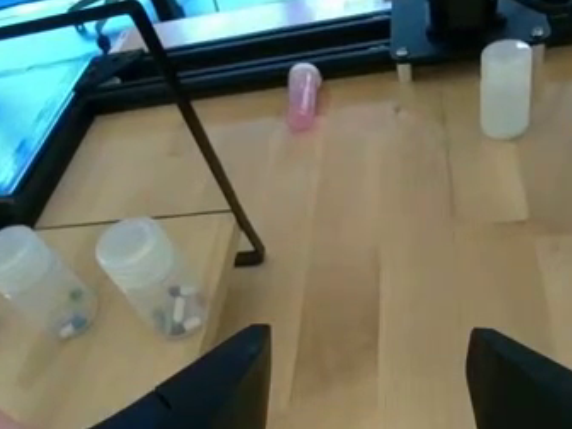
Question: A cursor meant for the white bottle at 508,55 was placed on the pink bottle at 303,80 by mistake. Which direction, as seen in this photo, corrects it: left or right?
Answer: right

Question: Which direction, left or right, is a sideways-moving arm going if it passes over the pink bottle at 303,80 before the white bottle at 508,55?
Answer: right

